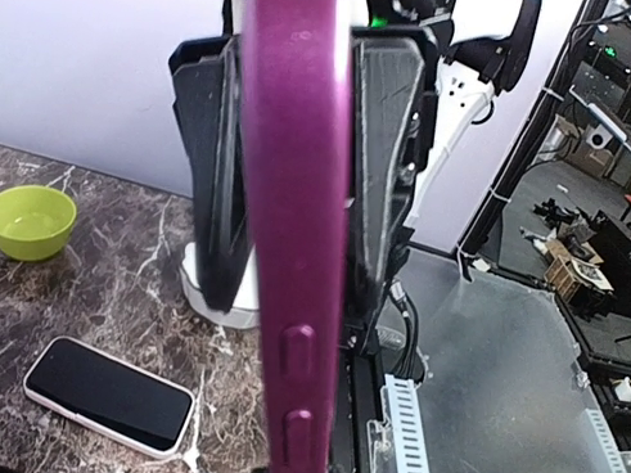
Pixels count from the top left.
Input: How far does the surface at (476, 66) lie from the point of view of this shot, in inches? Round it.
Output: 18in
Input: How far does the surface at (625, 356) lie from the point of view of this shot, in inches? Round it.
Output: 94in
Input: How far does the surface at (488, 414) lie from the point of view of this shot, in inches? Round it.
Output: 20in
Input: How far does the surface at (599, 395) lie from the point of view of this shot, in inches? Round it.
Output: 24in
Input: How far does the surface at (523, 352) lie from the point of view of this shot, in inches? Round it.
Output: 25in
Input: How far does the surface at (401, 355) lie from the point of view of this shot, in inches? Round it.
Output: 21in
